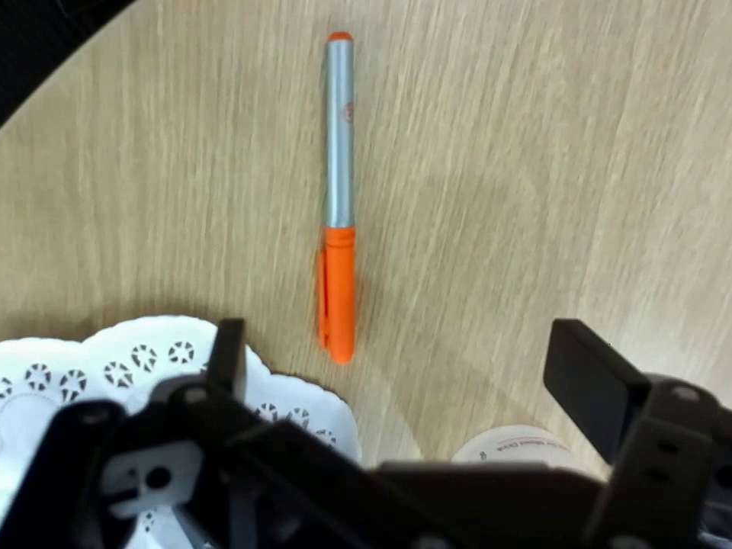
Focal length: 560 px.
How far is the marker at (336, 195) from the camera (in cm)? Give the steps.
Physical size ≈ 14.1 cm
Endpoints: (335, 361), (337, 32)
Apparent size = √((337 − 335)² + (361 − 32)²) = 329 px
Depth = focal length × physical size ÷ apparent size = 560 × 14.1 ÷ 329 = 24.0 cm
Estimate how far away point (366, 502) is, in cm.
7.7
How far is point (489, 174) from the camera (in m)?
0.247
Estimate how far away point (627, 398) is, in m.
0.124
